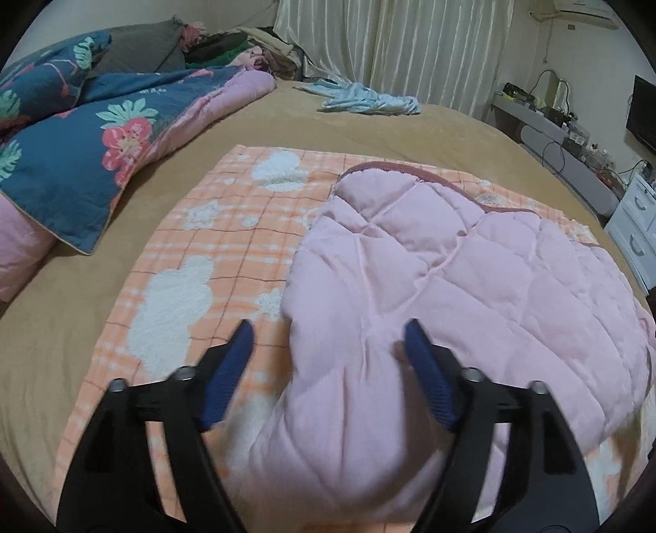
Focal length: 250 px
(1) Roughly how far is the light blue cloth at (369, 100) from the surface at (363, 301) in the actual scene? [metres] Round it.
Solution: Approx. 0.90 metres
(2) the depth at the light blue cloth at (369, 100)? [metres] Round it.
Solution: Approx. 0.78 metres
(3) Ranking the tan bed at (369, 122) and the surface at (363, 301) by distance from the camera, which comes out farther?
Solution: The tan bed at (369, 122)
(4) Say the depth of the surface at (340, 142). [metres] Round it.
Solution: Approx. 0.54 metres
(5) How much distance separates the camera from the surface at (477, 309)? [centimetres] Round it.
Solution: Approx. 13 centimetres
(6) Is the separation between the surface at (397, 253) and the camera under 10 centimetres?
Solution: No
